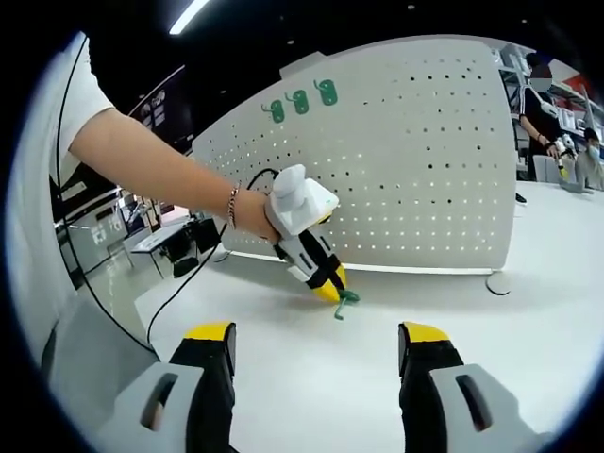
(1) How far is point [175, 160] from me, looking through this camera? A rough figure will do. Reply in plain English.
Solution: 19 cm, roughly.
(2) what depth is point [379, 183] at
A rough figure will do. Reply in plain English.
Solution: Around 28 cm.
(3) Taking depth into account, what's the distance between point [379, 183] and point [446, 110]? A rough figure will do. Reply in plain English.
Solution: Approximately 15 cm.
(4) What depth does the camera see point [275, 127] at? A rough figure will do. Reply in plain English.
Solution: Looks like 33 cm.
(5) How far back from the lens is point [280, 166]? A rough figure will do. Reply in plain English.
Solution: I'd estimate 36 cm.
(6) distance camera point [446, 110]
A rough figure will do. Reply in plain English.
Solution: Somewhere near 19 cm.
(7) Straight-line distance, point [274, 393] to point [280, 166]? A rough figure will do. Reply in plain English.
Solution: Close to 36 cm.
